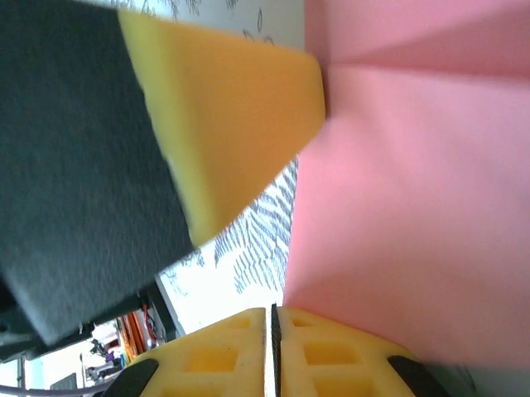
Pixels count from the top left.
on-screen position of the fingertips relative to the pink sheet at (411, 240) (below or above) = below
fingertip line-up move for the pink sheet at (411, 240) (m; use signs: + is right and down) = (+0.03, -0.04)
